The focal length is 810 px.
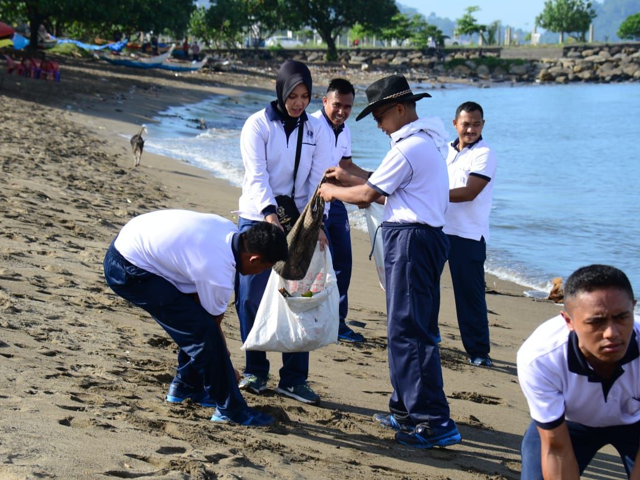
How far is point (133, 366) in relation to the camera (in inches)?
178

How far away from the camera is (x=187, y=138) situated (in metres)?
18.2

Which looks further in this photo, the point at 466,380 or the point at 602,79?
the point at 602,79

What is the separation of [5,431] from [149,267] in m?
0.98

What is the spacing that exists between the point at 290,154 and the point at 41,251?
111 inches

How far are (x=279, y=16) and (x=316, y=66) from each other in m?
6.44

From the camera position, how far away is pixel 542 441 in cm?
292

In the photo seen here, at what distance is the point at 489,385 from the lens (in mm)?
5222

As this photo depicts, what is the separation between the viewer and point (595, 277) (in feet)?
8.75

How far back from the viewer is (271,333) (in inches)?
168

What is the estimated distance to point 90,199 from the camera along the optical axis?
9051 millimetres

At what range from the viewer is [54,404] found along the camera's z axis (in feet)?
11.8

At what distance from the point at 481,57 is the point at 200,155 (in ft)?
171

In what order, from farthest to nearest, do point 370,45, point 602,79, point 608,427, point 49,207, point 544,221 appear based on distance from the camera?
1. point 370,45
2. point 602,79
3. point 544,221
4. point 49,207
5. point 608,427

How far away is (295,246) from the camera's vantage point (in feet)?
14.3

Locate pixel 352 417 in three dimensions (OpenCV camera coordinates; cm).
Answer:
(18, 96, 437)

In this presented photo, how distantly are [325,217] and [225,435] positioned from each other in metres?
1.58

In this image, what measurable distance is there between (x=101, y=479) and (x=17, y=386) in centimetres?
104

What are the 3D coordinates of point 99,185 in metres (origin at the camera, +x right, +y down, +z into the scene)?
(-2.76, -0.69, 10.03)

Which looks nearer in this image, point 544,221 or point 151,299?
point 151,299

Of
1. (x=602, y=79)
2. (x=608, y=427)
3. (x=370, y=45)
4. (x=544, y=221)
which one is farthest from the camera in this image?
(x=370, y=45)

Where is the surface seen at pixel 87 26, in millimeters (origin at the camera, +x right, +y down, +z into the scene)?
(-10638, -9748, 36639)
